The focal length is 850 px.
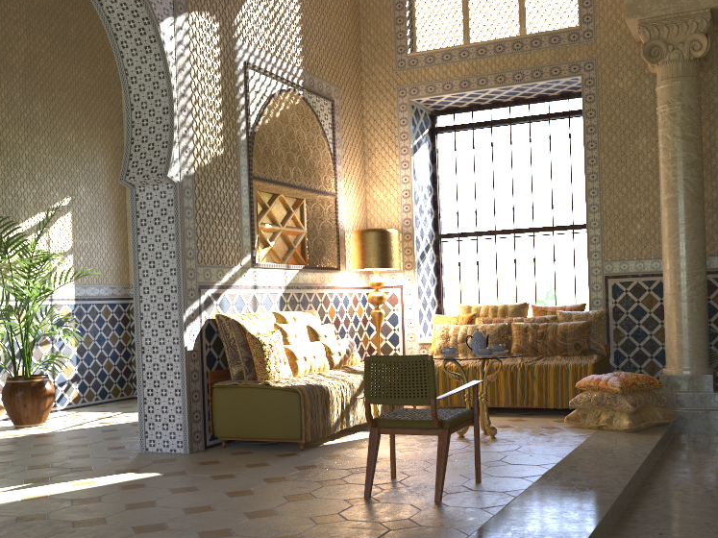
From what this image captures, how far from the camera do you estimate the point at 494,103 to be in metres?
14.4

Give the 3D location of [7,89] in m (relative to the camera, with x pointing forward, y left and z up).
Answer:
(14.28, 5.68, 2.89)

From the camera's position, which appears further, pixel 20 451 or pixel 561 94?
pixel 561 94

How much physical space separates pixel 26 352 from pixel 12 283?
3.40 ft

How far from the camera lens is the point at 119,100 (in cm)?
1666

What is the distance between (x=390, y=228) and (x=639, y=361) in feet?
14.9

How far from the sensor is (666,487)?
776 cm

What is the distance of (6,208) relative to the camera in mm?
14086

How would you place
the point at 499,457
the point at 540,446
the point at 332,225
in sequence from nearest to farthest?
the point at 499,457
the point at 540,446
the point at 332,225

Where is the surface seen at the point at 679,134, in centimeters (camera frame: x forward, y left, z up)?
(1132, -430, 181)

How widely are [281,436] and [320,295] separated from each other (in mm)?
3495

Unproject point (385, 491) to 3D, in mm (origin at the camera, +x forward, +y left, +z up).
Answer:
(7322, -234, -1938)

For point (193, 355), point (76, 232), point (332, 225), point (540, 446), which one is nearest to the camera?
point (540, 446)

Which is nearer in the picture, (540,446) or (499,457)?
(499,457)

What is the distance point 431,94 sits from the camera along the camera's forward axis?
1391 cm

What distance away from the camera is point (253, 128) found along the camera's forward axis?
11.4m

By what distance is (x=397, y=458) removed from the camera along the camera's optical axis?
8.89m

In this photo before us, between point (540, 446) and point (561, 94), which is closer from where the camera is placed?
point (540, 446)

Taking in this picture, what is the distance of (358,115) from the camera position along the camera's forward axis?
46.8 ft

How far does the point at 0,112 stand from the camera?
1413cm

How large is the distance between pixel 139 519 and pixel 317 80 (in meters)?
8.03

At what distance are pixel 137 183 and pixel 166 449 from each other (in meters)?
3.08

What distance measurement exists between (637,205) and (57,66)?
1010 cm
